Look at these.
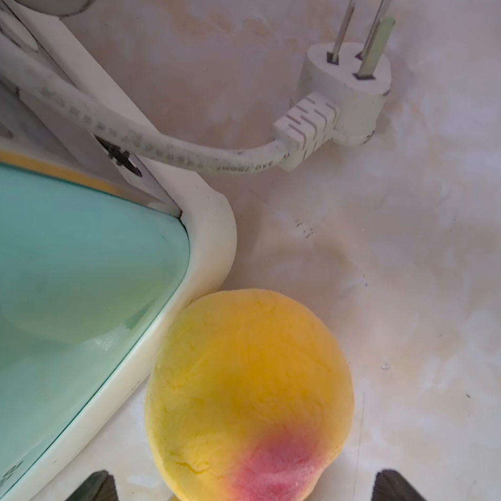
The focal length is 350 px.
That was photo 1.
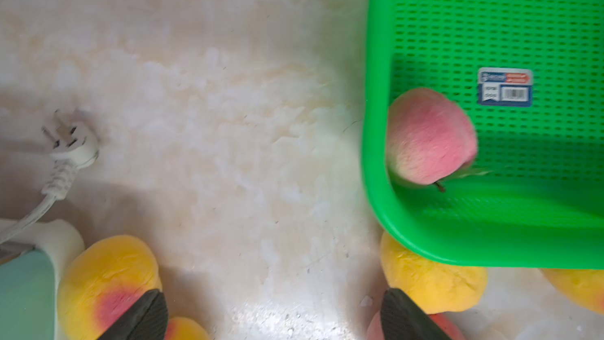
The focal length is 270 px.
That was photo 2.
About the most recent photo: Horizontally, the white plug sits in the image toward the left.
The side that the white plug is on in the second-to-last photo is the right.
